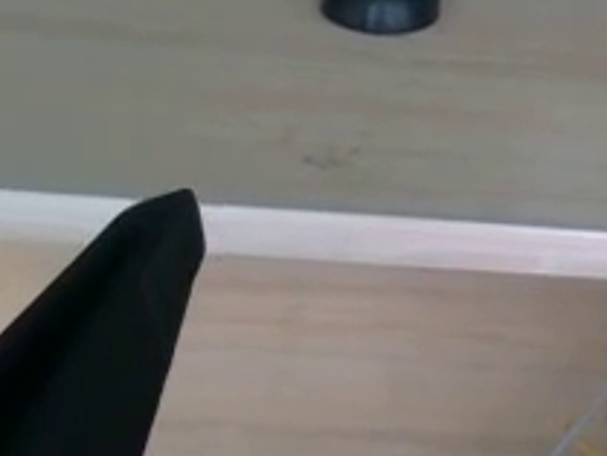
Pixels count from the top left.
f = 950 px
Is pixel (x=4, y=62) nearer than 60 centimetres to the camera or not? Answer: Yep
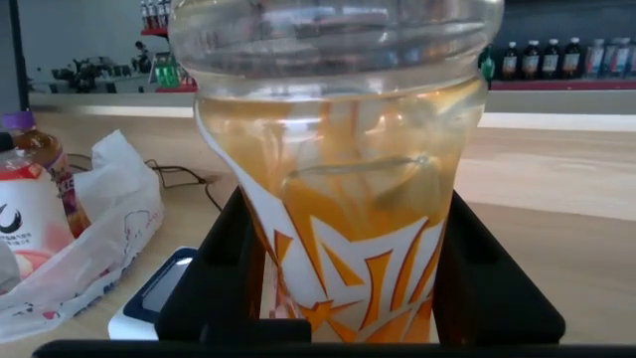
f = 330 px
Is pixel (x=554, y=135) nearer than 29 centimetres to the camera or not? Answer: Nope
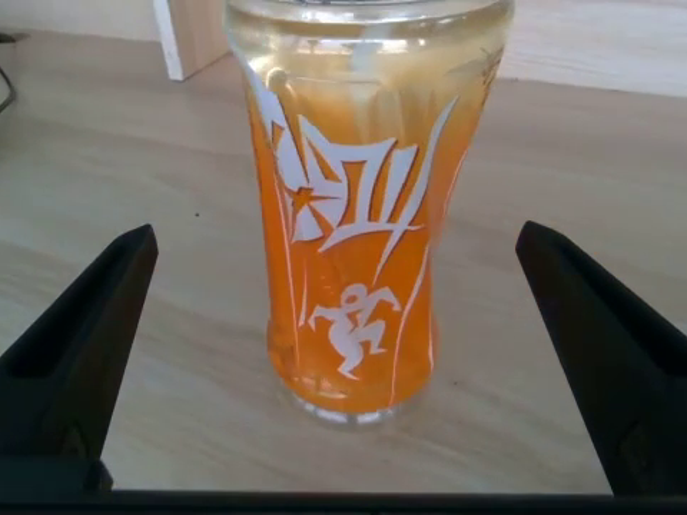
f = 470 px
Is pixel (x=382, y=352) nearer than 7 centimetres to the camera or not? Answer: Nope
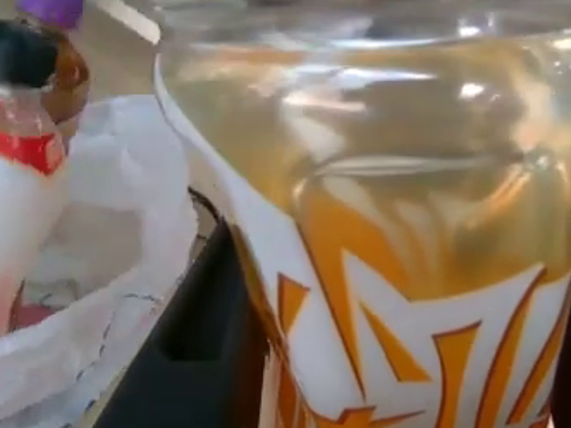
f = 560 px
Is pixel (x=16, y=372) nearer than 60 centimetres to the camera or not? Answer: Yep
